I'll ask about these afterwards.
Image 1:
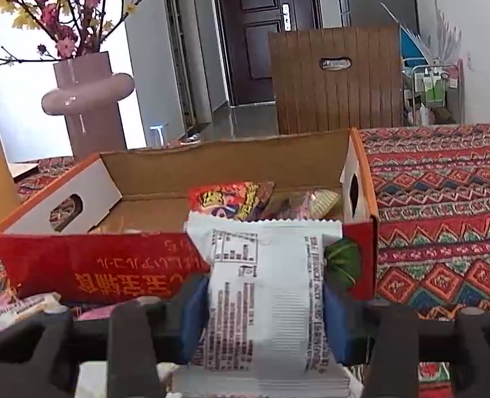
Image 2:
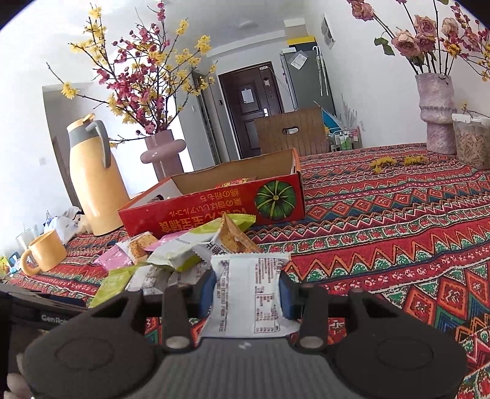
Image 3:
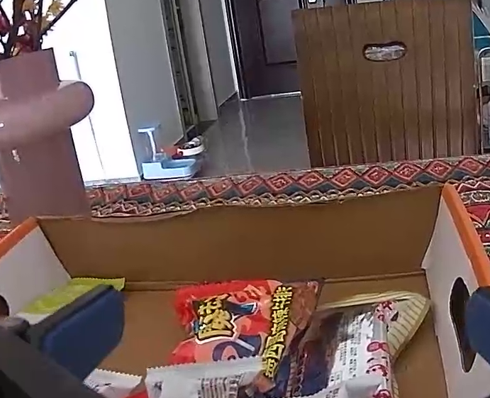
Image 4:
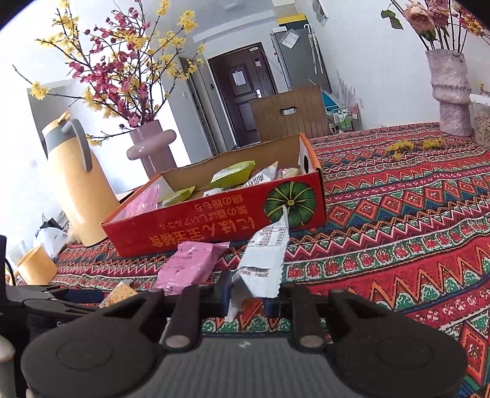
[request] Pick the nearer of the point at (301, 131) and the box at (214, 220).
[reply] The box at (214, 220).
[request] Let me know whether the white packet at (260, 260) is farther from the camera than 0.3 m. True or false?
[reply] False.
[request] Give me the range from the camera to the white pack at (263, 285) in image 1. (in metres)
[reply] Around 0.122 m.
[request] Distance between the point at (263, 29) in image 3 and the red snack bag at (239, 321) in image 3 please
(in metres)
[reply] Around 4.542 m.
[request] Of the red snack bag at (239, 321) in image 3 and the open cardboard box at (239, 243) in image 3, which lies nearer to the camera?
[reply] The red snack bag.
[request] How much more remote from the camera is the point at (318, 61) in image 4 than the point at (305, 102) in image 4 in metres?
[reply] Around 1.247 m.
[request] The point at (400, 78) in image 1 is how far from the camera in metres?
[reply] Around 1.125 m.
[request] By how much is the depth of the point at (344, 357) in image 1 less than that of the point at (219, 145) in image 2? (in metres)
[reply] 3.756 m.
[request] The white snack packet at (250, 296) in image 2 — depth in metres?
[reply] Around 0.112 m.
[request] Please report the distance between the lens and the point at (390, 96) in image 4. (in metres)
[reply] Around 0.968 m.
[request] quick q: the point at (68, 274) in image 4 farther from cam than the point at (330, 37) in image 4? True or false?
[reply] False.
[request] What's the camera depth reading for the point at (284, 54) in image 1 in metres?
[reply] Around 1.220 m.
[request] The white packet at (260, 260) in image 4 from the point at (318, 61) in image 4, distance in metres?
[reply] Around 3.119 m.
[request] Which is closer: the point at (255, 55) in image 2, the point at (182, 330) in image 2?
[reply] The point at (182, 330) in image 2.
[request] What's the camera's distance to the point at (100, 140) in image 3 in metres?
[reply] Around 2.907 m.
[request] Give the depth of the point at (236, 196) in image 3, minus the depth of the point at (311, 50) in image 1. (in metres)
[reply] -0.621 m.
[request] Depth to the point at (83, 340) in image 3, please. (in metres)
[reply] Around 0.108 m.
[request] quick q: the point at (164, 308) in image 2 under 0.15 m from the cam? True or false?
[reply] True.
